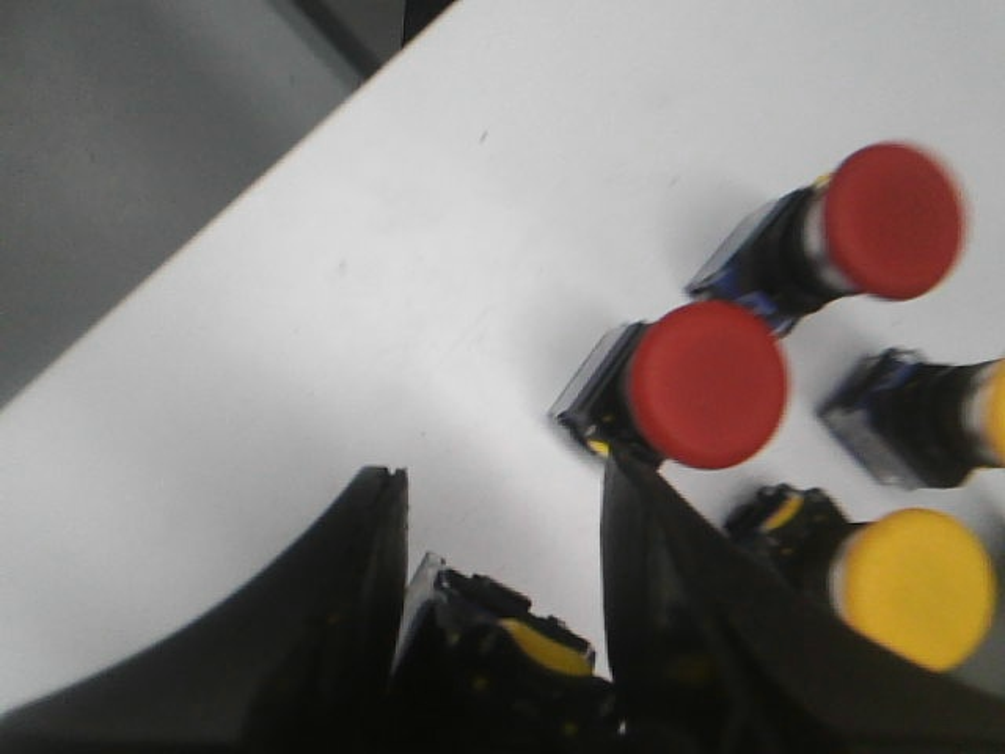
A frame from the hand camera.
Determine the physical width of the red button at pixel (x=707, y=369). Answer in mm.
37
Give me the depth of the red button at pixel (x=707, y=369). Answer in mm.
176
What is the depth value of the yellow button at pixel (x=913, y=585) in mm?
179
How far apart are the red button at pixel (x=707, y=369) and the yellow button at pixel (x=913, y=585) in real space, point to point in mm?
69
